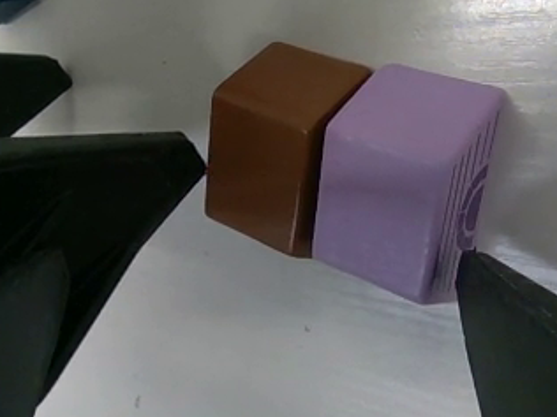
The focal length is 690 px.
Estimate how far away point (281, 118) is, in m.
0.15
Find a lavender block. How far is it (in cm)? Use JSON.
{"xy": [408, 146], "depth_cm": 13.8}
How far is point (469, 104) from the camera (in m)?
0.14
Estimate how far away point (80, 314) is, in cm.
15.5
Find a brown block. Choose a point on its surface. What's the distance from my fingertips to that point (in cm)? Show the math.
Where the fingertips would meet: at (258, 267), depth ≈ 14.9 cm
Brown block: at (272, 111), depth ≈ 15.5 cm
Ahead = object depth − fingertip depth = 15.5 − 14.9 = 0.6 cm
Right of the fingertips ≈ 0.3 cm
Down from the fingertips ≈ -3.4 cm
Distance = √(ahead² + right² + down²) = √(0.6² + 0.3² + (-3.4)²) = 3.5 cm
